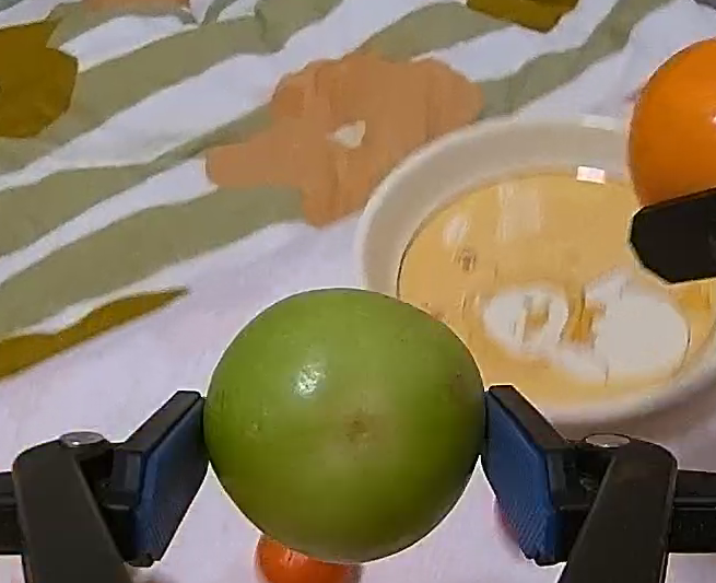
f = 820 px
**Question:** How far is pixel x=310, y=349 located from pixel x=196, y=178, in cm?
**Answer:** About 68.7 centimeters.

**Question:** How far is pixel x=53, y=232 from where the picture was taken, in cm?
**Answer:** About 77.6 centimeters.

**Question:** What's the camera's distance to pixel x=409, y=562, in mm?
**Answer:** About 319 millimeters.

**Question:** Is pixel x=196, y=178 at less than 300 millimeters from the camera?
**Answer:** No.

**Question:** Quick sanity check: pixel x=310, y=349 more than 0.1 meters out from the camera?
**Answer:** Yes.

